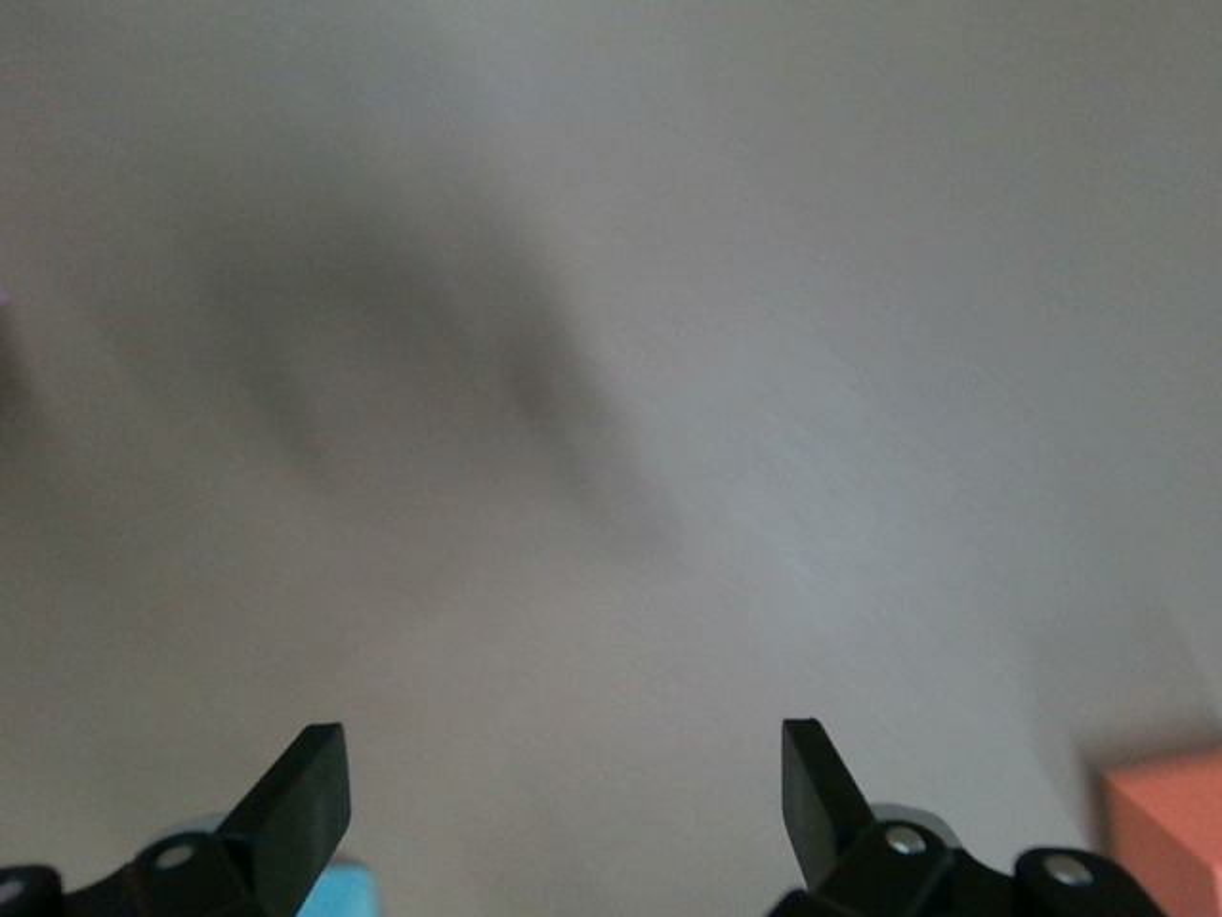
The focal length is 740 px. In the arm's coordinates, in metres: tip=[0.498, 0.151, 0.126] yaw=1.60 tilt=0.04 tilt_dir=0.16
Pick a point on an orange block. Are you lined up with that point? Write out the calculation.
Orange block: at (1165, 803)
Spot straight below the gripper: (582, 560)
Error right in the image ≈ 0.230 m
Error up in the image ≈ -0.098 m
Image right, in the arm's axes = (cos(yaw), sin(yaw)) = (cos(1.60), sin(1.60)) = (-0.029, 1.000)
Image up, in the arm's axes = (-sin(yaw), cos(yaw)) = (-1.000, -0.029)
Move = error right × image right + error up × image up = 0.230 × (-0.029, 1.000) + (-0.098) × (-1.000, -0.029) = (0.091, 0.233) m
Target = tip + move = (0.498, 0.151) + (0.091, 0.233) = (0.589, 0.384) m
Length of the move = √(0.091² + 0.233²) = 0.250 m
Lined up (within 0.02 m)? 0.250 ≥ 0.02, so no
